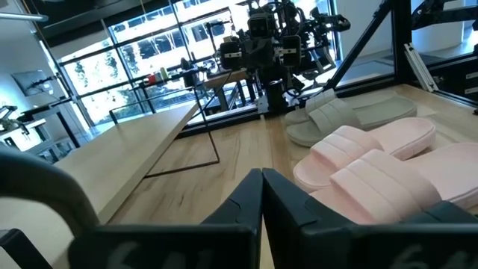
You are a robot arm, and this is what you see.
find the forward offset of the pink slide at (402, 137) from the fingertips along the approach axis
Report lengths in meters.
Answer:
0.273 m
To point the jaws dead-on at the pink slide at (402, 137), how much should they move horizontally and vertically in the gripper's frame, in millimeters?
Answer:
Right by 253 mm, then down by 80 mm
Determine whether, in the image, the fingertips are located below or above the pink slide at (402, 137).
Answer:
Below
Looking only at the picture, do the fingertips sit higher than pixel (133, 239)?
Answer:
Yes
